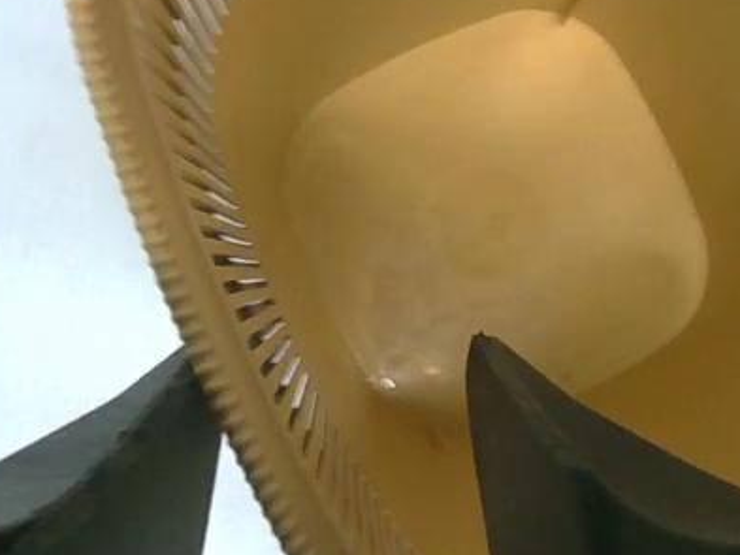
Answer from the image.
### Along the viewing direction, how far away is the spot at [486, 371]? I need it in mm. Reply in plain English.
The spot at [486, 371] is at a depth of 125 mm.

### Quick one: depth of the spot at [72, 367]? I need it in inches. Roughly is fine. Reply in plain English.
Measured from the camera, the spot at [72, 367] is 18 in away.

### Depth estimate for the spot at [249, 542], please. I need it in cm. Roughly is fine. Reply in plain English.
The spot at [249, 542] is at a depth of 47 cm.

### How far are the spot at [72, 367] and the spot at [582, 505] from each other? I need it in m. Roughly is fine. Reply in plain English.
The straight-line distance between the spot at [72, 367] and the spot at [582, 505] is 0.43 m.

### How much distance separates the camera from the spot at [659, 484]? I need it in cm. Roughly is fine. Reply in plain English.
The camera is separated from the spot at [659, 484] by 8 cm.

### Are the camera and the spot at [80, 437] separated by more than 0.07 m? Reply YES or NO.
YES

